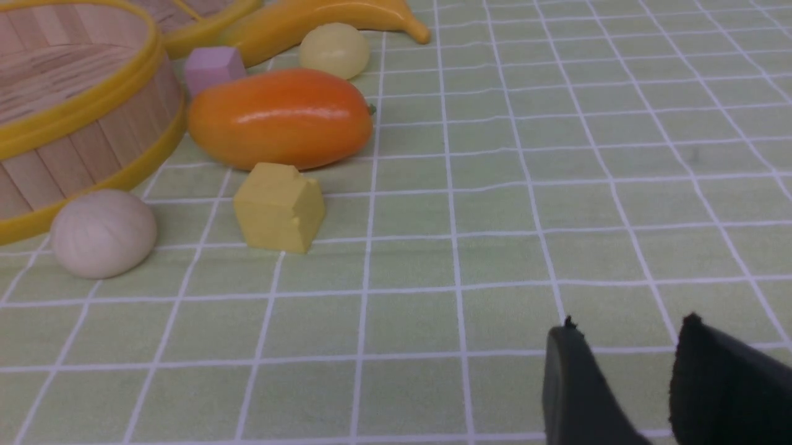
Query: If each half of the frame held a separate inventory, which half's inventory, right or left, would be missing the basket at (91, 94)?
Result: right
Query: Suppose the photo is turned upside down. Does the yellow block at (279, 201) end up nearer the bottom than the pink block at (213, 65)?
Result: no
